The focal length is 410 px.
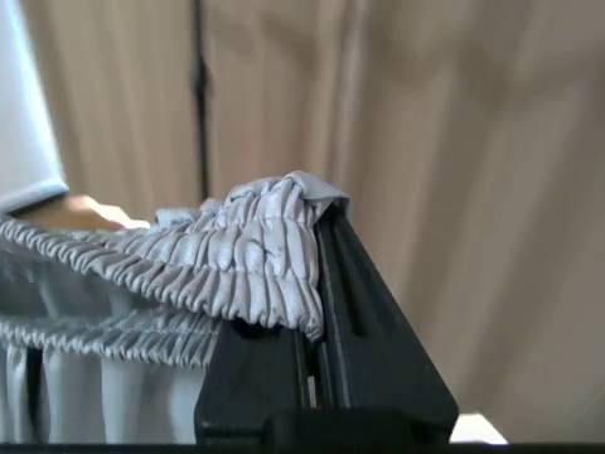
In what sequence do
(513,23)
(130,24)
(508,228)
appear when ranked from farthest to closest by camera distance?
(130,24) > (508,228) > (513,23)

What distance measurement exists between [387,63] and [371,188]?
0.790 feet

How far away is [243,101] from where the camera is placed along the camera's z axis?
91.8 cm

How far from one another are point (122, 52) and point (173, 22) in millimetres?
237

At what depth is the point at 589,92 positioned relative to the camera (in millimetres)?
600

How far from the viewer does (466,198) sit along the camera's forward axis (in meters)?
0.750

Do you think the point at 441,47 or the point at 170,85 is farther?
the point at 170,85

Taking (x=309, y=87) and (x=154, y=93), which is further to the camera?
(x=154, y=93)

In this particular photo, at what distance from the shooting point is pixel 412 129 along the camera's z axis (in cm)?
75.1

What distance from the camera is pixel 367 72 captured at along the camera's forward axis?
71.9 centimetres

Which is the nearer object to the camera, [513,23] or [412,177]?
[513,23]

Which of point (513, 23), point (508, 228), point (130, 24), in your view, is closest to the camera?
point (513, 23)

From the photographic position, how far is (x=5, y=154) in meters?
1.606

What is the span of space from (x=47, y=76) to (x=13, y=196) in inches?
29.97

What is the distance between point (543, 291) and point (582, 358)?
0.510 ft

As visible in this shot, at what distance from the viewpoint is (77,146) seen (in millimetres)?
1340

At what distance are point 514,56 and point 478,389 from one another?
27.96 inches

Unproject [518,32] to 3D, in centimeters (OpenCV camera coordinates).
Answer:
(29.7, -27.0, 59.0)

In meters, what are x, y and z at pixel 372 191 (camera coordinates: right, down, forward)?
(0.138, -0.072, 0.842)

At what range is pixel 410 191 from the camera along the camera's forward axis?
31.95 inches

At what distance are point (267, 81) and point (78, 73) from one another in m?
0.673

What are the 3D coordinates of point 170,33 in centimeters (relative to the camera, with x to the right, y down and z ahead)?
(-29.6, -43.4, 89.5)

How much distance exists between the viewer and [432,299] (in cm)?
89.7
